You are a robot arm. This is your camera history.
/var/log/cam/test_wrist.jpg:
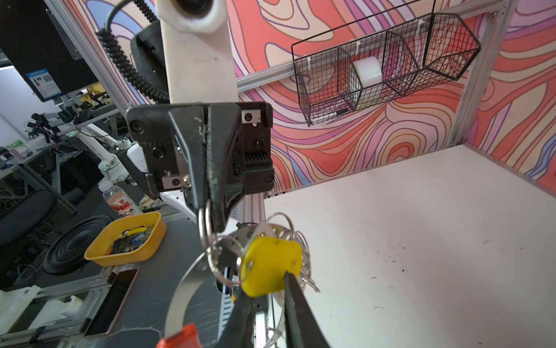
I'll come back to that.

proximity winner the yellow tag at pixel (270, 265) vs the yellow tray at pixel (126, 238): the yellow tag
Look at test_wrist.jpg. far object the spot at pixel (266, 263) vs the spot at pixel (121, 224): the spot at pixel (121, 224)
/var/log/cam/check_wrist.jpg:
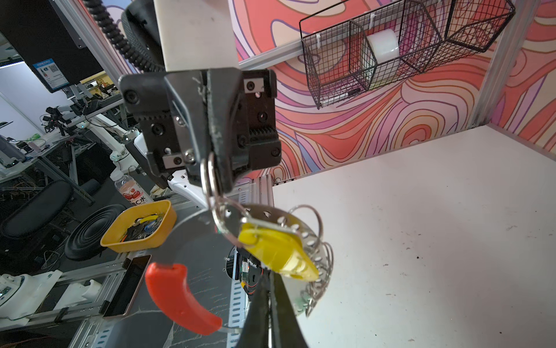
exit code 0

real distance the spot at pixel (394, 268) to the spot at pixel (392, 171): 289 mm
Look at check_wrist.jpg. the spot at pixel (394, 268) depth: 419 mm
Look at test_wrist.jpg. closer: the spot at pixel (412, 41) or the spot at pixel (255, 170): the spot at pixel (255, 170)
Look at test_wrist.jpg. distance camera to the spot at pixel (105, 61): 511 mm
